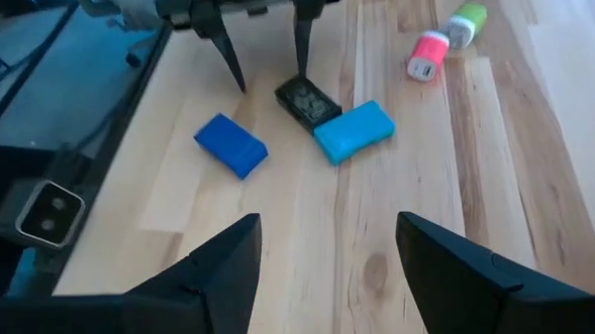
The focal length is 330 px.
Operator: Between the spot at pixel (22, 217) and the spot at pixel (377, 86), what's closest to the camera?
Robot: The spot at pixel (22, 217)
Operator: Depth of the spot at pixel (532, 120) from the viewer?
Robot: About 28 cm
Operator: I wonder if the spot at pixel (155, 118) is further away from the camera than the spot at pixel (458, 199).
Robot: Yes
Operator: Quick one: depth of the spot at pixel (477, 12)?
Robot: About 31 cm
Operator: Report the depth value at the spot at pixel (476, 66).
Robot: About 32 cm
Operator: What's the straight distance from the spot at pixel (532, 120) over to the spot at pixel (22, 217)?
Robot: About 41 cm
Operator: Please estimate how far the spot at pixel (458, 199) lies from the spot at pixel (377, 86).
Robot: About 13 cm
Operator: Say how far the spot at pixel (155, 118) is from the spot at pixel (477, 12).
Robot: About 34 cm
